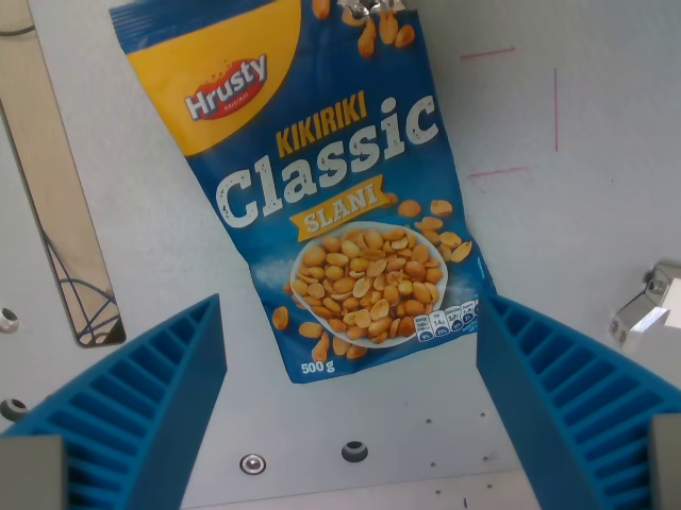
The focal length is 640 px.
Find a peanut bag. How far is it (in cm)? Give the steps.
Pixel: (319, 181)
Edge pixels: (208, 198), (443, 126)
Apparent size = √((443 − 208)² + (198 − 126)²) = 246 px
Physical size ≈ 13.1 cm
Depth = focal length × physical size / apparent size = 640 × 13.1 / 246 = 34.1 cm
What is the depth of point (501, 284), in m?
0.406
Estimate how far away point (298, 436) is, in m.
0.451
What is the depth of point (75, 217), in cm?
37.9
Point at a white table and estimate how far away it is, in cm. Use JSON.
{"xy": [575, 213], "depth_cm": 38.7}
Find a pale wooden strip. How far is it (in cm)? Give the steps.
Pixel: (53, 181)
Edge pixels: (24, 182), (75, 167)
Apparent size = √((75 − 24)² + (182 − 167)²) = 53 px
Physical size ≈ 3.1 cm
Depth = focal length × physical size / apparent size = 640 × 3.1 / 53 = 37.4 cm
